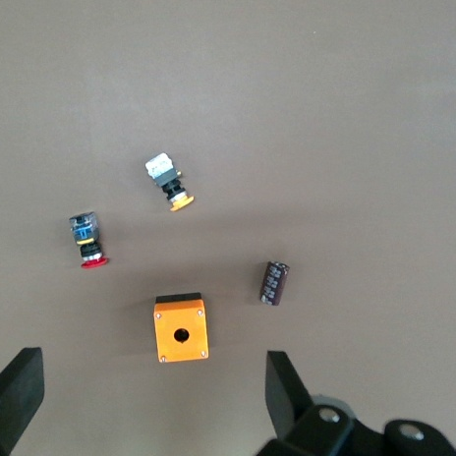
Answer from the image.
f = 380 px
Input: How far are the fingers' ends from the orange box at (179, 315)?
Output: 37.8 cm
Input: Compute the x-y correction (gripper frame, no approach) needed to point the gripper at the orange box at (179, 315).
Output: right 0.9 cm, down 11.5 cm
